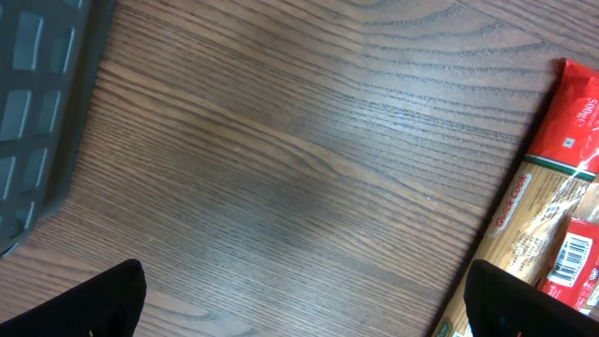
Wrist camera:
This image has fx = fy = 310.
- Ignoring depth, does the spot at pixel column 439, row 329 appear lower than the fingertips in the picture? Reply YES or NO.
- YES
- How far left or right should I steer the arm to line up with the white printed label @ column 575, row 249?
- right by 17.0 cm
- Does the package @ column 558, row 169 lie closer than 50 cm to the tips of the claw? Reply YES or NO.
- YES
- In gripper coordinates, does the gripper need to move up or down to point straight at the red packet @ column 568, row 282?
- down
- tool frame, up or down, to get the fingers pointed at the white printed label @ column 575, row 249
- down
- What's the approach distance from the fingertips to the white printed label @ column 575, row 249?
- 7.5 cm
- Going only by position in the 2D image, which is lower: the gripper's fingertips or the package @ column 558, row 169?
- the gripper's fingertips
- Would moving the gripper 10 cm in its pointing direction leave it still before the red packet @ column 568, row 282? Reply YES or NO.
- NO
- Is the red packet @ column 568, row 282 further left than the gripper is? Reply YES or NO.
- NO
